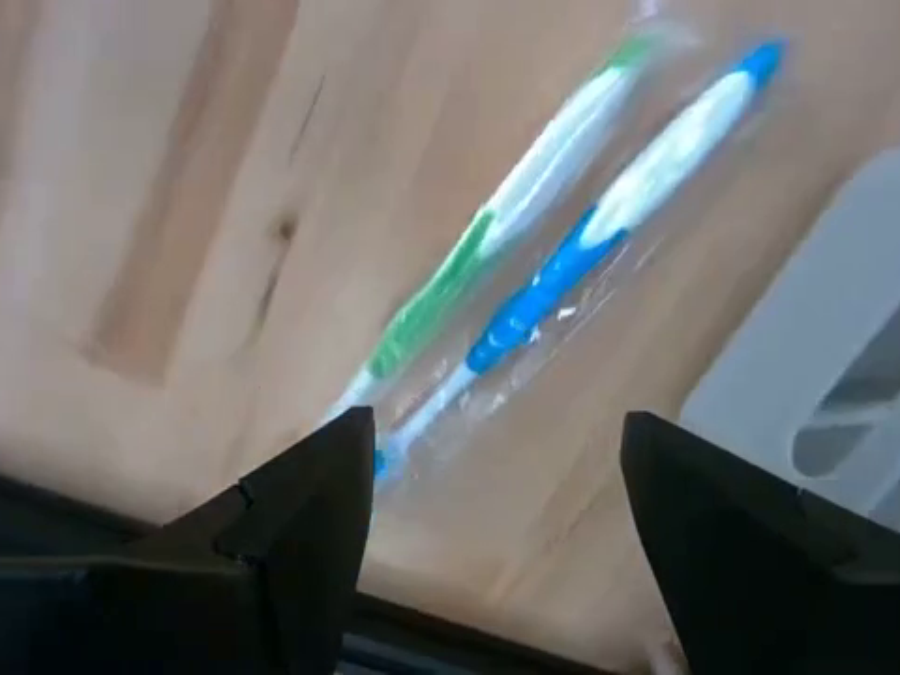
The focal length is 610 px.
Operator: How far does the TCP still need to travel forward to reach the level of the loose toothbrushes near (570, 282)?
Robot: About 0.081 m
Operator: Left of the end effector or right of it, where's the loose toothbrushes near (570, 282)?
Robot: Right
